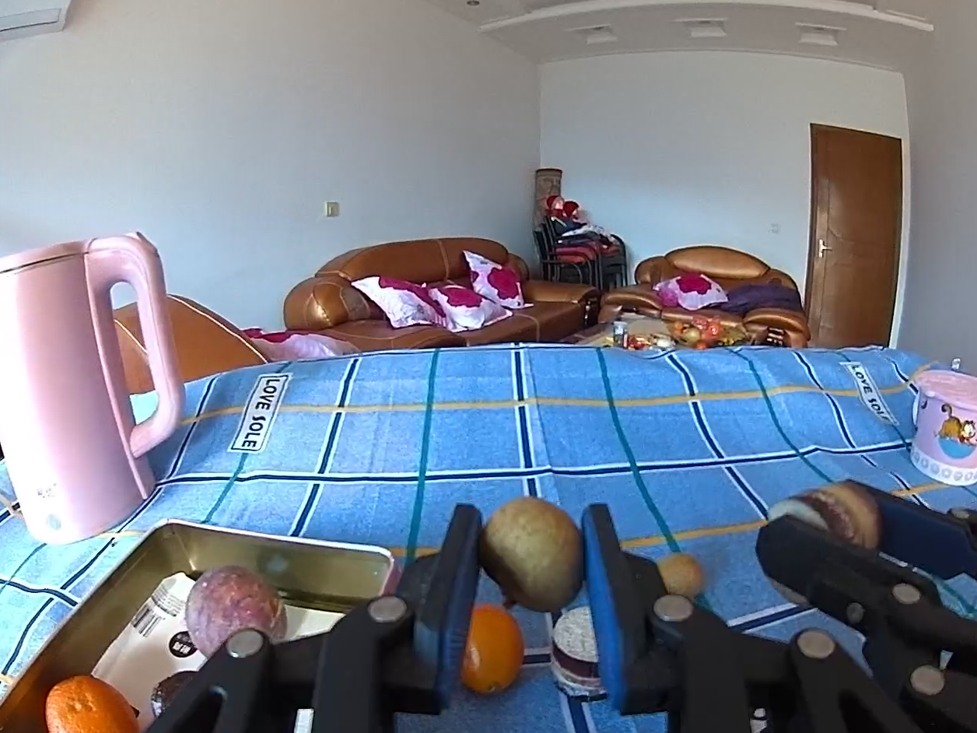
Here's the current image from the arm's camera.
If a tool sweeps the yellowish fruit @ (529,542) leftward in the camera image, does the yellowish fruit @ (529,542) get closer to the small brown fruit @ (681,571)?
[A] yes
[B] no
[B]
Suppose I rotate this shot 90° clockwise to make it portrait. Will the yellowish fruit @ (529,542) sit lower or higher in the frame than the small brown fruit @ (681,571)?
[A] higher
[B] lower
[A]
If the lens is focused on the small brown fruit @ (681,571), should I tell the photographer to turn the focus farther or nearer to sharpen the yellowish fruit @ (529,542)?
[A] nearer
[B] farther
[A]
